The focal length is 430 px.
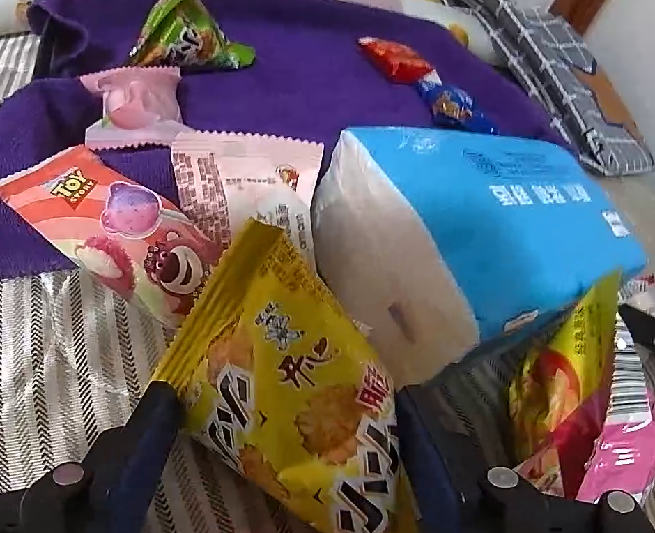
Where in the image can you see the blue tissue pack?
(472,218)

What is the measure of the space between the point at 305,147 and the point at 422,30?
28.4 centimetres

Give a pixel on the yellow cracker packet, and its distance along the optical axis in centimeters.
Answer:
[298,405], 9.7 centimeters

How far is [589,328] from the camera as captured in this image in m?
0.114

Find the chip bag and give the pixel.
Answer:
(564, 366)

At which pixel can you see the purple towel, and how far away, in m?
[311,86], 0.256 m

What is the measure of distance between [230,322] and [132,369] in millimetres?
48

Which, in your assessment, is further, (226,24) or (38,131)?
(226,24)

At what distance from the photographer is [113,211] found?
0.101 meters

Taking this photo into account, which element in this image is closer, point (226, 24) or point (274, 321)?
point (274, 321)

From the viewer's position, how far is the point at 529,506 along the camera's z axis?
0.211ft

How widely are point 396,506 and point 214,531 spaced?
52mm

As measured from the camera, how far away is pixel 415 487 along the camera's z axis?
0.289ft

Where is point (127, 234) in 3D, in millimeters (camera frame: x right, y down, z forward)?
(-51, -8, 102)

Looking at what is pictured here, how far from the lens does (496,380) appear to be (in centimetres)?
16.7

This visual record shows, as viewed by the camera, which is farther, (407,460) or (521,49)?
(521,49)

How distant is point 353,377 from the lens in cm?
9.8

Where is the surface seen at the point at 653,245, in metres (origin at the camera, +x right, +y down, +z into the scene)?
(0.325, -0.024, 0.335)

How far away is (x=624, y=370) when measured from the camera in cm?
10.6

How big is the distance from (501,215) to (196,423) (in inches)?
4.45

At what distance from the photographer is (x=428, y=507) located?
0.079 meters
